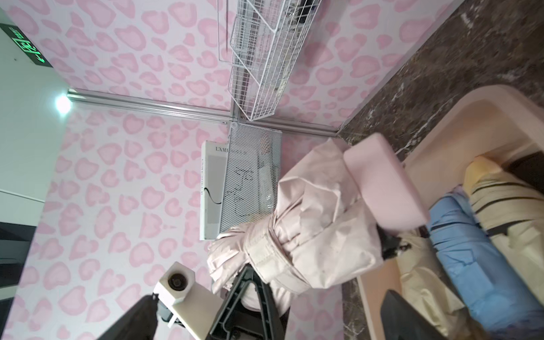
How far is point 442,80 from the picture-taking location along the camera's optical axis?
453 millimetres

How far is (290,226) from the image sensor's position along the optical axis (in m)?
0.132

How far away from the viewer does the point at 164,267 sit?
0.660 meters

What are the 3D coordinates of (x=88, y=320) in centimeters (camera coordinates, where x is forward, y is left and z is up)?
(58.1, 51.7, -39.4)

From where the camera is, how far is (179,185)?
73.9 centimetres

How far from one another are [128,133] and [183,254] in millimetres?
430

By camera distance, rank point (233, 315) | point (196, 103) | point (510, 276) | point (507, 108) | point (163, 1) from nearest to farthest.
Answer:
point (233, 315) → point (507, 108) → point (510, 276) → point (163, 1) → point (196, 103)

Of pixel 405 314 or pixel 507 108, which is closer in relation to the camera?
pixel 405 314

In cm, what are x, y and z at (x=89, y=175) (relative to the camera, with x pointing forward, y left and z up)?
(68.6, 59.0, -1.6)

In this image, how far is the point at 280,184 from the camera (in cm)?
13.5

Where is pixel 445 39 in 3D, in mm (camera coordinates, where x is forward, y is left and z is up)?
(455, -324, 227)

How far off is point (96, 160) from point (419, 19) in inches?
37.08

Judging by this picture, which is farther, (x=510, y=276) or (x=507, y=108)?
(x=510, y=276)

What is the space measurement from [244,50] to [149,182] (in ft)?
1.607

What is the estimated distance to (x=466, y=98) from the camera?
24.5 centimetres

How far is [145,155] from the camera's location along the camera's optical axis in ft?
2.435

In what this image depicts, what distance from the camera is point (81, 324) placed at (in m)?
0.574

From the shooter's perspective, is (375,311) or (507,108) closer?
(507,108)

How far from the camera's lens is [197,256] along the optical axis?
0.690 metres

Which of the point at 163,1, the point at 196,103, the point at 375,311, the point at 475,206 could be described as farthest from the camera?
the point at 196,103

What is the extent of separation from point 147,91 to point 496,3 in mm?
839

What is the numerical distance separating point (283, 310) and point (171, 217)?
2.059 feet

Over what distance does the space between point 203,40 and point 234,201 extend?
40.2 centimetres
